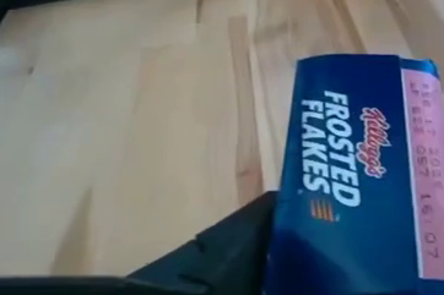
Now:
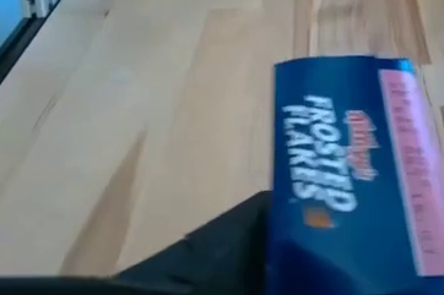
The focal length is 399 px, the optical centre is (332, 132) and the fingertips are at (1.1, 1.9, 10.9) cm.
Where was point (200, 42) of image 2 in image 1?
[138, 83]
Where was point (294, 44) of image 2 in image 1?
[235, 69]
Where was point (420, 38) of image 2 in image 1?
[357, 43]
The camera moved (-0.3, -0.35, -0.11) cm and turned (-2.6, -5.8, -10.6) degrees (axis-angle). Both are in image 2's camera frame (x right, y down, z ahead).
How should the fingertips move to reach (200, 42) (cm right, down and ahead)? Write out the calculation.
In image 1: (138, 83)
Lens distortion: small
With the camera's turn undone = (138, 83) rotated by (2.6, 5.8, 10.6) degrees = (197, 37)
Parallax in y = 37 - 42 = -5 px, too small to triangulate
Depth ≈ 31.0 cm
Right of the camera ≈ -10.4 cm
Down from the camera ≈ -7.1 cm
From the fingertips = (right, down, depth) - fingertips = (-10.4, -7.1, 31.0) - (1.1, 1.9, 10.9) = (-11.5, -9.0, 20.1) cm
Between the fingers? no
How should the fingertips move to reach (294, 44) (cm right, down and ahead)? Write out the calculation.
In image 1: (235, 69)
Lens distortion: small
With the camera's turn undone = (235, 69) rotated by (2.6, 5.8, 10.6) degrees = (291, 39)
Parallax in y = 39 - 44 = -5 px, too small to triangulate
Depth ≈ 30.4 cm
Right of the camera = (x - centre x) · depth / focal length = (294 - 332) · 30.4 / 399 = -2.9 cm
Down from the camera = (y - centre y) · depth / focal length = (44 - 132) · 30.4 / 399 = -6.7 cm
From the fingertips = (right, down, depth) - fingertips = (-2.9, -6.7, 30.4) - (1.1, 1.9, 10.9) = (-4.0, -8.6, 19.5) cm
Between the fingers? no
